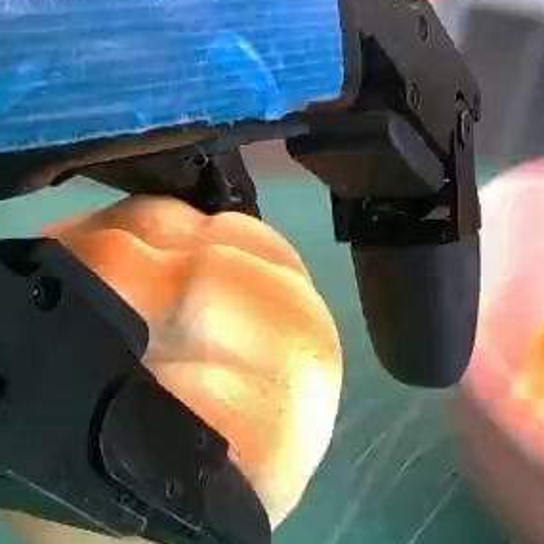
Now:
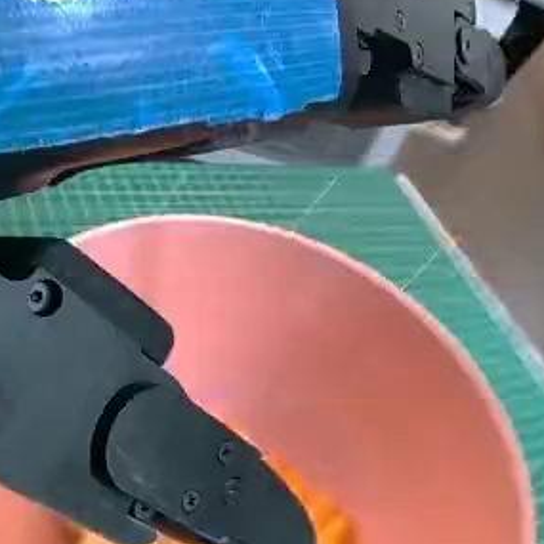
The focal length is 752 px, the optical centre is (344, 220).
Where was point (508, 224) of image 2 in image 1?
out of view
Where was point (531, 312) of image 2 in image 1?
out of view
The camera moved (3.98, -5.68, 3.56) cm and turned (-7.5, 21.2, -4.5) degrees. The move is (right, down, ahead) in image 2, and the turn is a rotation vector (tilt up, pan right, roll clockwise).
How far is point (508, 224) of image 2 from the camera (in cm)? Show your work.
In image 1: out of view, so can't triangulate
Depth by eye ~ 196.5 cm
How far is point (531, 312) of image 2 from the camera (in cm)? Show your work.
In image 1: out of view, so can't triangulate
Depth by eye ~ 172.6 cm
